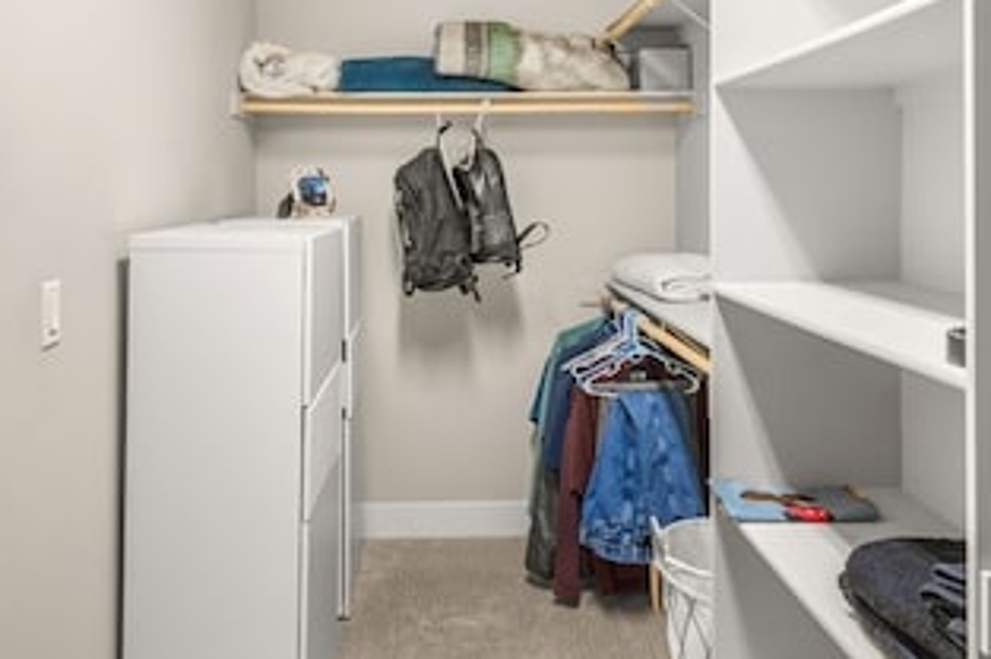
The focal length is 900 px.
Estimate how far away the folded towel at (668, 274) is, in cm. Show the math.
Opposite edges: (611, 277), (712, 277)
True size ≈ 32.4 cm
Apparent size = 712 - 611 = 101 px
Depth = focal length * true size / apparent size = 900 * 32.4 / 101 = 288.7 cm
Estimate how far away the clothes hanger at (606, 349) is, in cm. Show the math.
Opposite edges: (568, 374), (638, 313)
True size ≈ 28.8 cm
Apparent size = sqrt((638 - 568)^2 + (374 - 313)^2) = 93 px
Depth = focal length * true size / apparent size = 900 * 28.8 / 93 = 278.7 cm
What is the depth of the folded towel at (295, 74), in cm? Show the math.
Opposite edges: (238, 66), (339, 83)
True size ≈ 37.5 cm
Apparent size = sqrt((339 - 238)^2 + (83 - 66)^2) = 102 px
Depth = focal length * true size / apparent size = 900 * 37.5 / 102 = 330.9 cm
